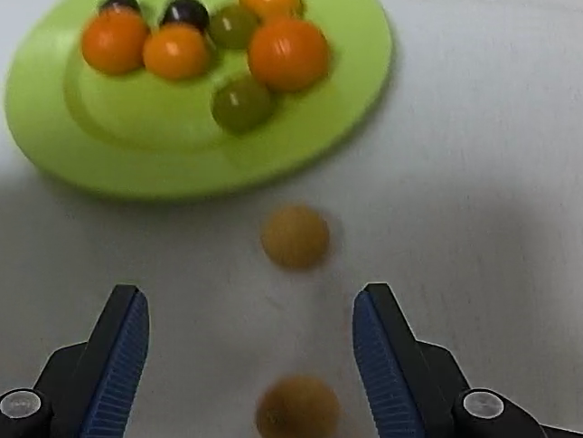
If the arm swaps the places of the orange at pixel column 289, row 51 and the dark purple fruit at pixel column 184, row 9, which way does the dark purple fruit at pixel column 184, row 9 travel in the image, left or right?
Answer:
right
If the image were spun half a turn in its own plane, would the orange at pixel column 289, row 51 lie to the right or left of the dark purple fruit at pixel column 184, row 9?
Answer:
left
